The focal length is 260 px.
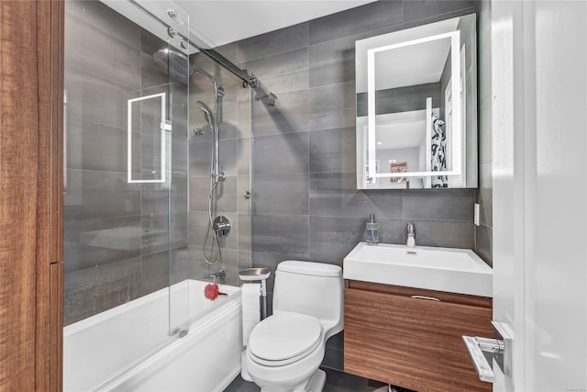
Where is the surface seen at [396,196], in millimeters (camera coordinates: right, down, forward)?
(650, 0, 1649)

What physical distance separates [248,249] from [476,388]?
1.52 metres

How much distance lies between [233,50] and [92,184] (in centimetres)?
145

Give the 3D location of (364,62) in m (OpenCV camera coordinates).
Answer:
(0.45, -0.85, 1.67)

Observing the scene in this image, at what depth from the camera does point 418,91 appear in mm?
1585

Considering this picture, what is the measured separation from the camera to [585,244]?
0.25 meters

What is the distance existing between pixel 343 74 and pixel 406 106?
47cm

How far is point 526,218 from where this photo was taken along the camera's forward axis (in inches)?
14.4

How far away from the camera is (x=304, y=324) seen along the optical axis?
1474 millimetres

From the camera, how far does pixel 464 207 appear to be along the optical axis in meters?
1.51

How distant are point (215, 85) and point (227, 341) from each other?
1.79 metres

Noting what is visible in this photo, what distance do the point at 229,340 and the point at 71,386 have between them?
769mm

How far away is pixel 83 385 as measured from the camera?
121 centimetres

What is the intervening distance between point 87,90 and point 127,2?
49 cm

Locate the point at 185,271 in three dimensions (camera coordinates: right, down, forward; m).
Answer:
(-0.67, 0.47, 1.63)

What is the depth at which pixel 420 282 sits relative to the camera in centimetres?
121

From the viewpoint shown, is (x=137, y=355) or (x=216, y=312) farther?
(x=216, y=312)

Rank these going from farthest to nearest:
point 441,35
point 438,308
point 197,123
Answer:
point 197,123, point 441,35, point 438,308

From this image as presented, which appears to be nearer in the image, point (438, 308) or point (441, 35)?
point (438, 308)

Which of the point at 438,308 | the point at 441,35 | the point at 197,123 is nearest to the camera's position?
the point at 438,308

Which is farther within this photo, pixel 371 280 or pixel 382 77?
pixel 382 77

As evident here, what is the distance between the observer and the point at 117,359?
4.14ft

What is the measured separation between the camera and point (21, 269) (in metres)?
0.32
